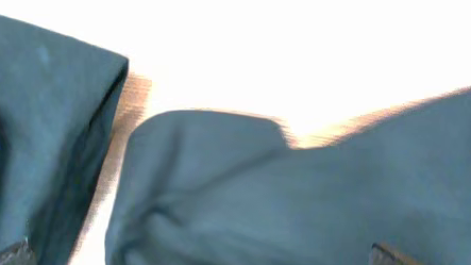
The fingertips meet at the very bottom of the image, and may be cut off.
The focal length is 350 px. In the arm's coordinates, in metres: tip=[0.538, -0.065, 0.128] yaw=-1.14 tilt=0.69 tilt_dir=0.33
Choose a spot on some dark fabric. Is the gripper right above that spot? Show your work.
Dark fabric: pixel (251, 218)
Going straight down, the gripper lands at: (184, 237)
Gap right in the image ≈ 0.043 m
Gap up in the image ≈ 0.011 m
Image right, in the arm's axes = (cos(yaw), sin(yaw)) = (cos(-1.14), sin(-1.14)) = (0.418, -0.909)
Image up, in the arm's axes = (-sin(yaw), cos(yaw)) = (0.909, 0.418)
Move = gap right × image right + gap up × image up = 0.043 × (0.418, -0.909) + 0.011 × (0.909, 0.418) = (0.028, -0.034) m
Target = tip + move = (0.538, -0.065) + (0.028, -0.034) = (0.566, -0.099) m
Length of the move = √(0.028² + (-0.034)²) = 0.044 m
Lined up (within 0.02 m)? 0.044 ≥ 0.02, so no
